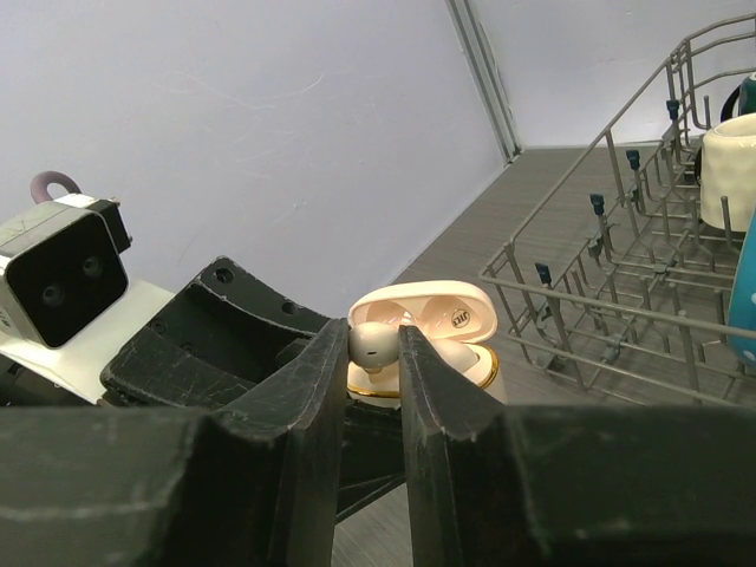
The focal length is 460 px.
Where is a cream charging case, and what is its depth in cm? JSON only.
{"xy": [447, 310], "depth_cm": 15.6}
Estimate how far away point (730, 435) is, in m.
0.032
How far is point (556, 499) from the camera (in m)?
0.031
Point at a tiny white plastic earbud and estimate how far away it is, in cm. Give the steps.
Location: (373, 341)
Edges: (373, 321), (373, 372)
Apparent size = 372 - 321 = 51 px
Actual size ≈ 1.7 cm
Depth = focal length · actual size / apparent size = 460 · 1.7 / 51 = 15.3 cm
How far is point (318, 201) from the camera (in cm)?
70.1
